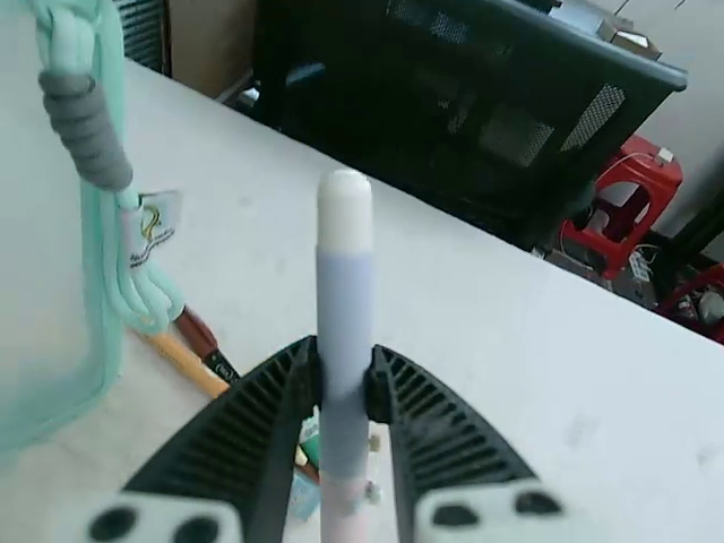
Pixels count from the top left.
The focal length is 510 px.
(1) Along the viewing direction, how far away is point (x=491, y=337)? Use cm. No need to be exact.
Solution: about 48cm
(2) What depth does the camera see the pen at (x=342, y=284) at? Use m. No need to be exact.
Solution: about 0.12m
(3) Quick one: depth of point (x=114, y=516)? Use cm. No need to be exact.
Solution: about 7cm
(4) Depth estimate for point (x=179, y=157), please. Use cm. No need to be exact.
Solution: about 50cm
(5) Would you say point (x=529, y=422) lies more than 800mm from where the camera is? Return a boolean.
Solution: false
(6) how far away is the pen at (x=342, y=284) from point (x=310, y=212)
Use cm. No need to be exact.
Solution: about 37cm
